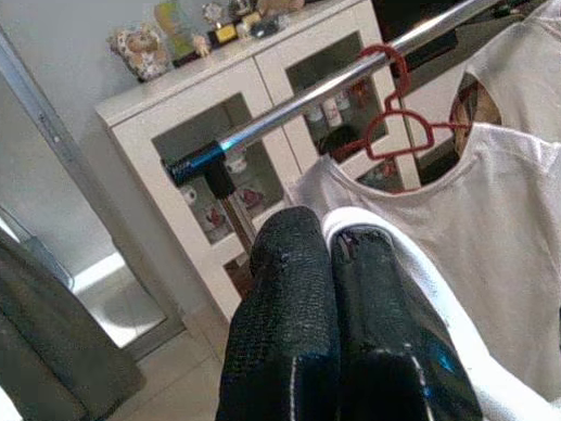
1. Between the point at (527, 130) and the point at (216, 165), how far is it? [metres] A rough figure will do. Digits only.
0.54
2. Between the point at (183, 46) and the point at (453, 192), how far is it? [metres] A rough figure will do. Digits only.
0.95
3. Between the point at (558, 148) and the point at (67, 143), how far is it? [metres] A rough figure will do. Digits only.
1.21
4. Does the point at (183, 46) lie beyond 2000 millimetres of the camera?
No.
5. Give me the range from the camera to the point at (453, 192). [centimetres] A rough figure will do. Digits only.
53
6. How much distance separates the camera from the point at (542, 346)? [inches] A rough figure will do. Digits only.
24
